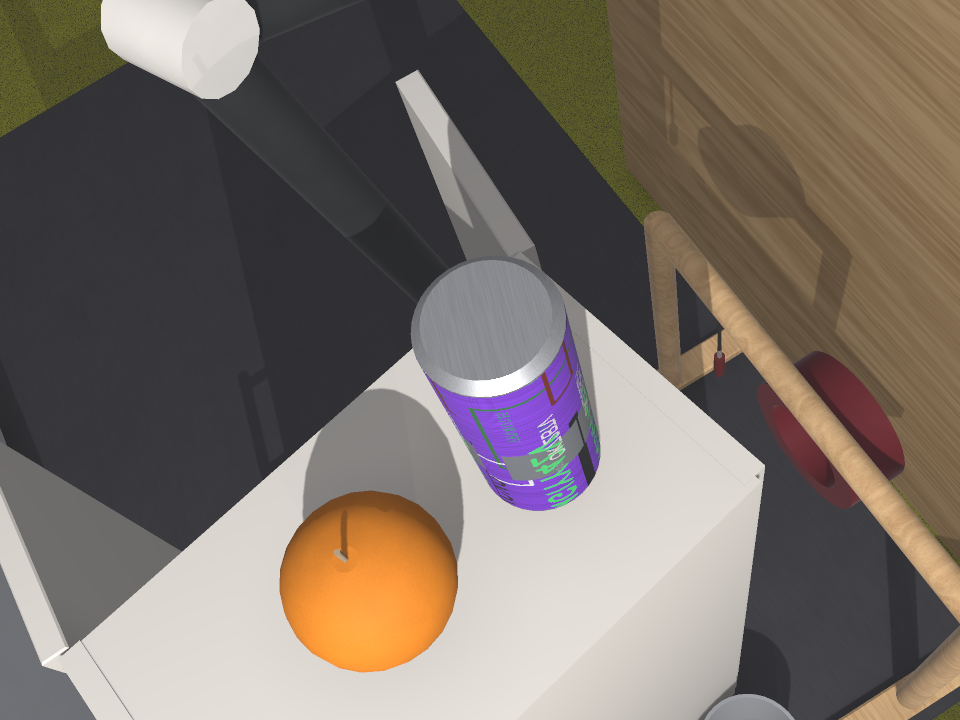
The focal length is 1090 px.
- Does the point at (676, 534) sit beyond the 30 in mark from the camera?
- no
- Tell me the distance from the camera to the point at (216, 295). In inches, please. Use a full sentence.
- From the lens, the point at (216, 295) is about 51.2 in away.
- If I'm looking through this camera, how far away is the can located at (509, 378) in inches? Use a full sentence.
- The range from the camera to the can located at (509, 378) is 13.9 in.
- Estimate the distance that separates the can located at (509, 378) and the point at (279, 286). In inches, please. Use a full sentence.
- Going straight from the can located at (509, 378) to the point at (279, 286) covers 38.3 in.
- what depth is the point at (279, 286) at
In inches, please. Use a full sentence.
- Relative to the camera, the point at (279, 286) sits at a depth of 50.7 in.
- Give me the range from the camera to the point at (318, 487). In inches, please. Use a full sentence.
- In this image, the depth of the point at (318, 487) is roughly 19.5 in.
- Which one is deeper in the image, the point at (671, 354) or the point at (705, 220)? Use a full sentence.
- Comparing the point at (671, 354) and the point at (705, 220), the more distant object is the point at (705, 220).
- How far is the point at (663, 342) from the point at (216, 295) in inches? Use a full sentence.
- A straight line from the point at (663, 342) to the point at (216, 295) would be 22.0 in long.
